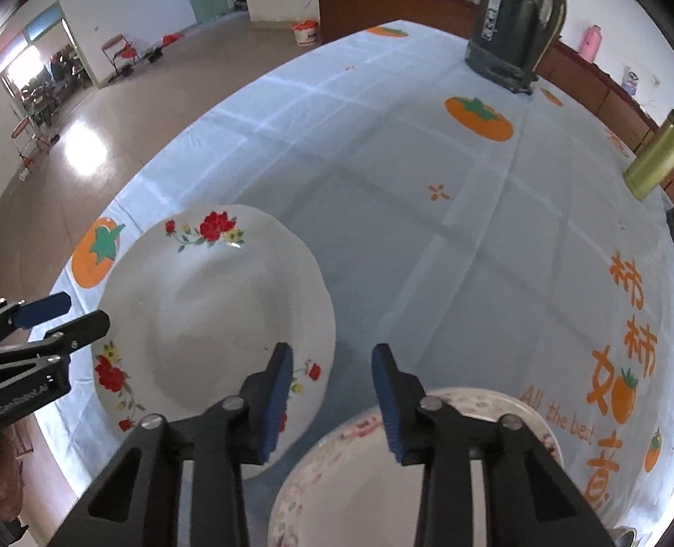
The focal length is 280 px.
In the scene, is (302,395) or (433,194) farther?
(433,194)

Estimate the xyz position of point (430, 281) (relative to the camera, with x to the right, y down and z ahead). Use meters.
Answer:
(0.065, 0.005, 0.183)

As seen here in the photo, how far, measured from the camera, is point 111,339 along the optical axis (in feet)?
0.486

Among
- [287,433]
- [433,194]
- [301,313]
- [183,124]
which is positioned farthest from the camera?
[183,124]

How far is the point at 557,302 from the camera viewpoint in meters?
0.173

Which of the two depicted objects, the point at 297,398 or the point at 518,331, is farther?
the point at 518,331

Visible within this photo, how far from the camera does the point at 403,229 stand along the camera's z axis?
200mm

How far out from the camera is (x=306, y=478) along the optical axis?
113 millimetres

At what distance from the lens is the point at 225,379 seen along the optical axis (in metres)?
0.157

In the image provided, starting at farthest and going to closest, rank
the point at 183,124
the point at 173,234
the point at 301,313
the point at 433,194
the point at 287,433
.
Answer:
the point at 183,124
the point at 433,194
the point at 173,234
the point at 301,313
the point at 287,433

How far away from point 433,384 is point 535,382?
0.084 m

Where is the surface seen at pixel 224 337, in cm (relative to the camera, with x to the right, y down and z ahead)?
(-7.4, 4.2, 16.8)

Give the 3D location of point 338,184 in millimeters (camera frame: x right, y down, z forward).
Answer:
(1, -73, 218)

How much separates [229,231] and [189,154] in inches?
5.87

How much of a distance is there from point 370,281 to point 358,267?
0.013 metres

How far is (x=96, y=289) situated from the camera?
188 mm

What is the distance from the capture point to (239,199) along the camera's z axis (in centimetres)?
21.6

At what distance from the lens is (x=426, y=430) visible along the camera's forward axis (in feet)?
0.226

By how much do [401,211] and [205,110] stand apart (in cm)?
213.8

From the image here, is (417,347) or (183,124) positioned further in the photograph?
(183,124)

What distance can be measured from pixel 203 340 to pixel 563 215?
1.114ft

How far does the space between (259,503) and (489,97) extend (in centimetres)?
50.2

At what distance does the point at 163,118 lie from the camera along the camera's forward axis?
1684mm
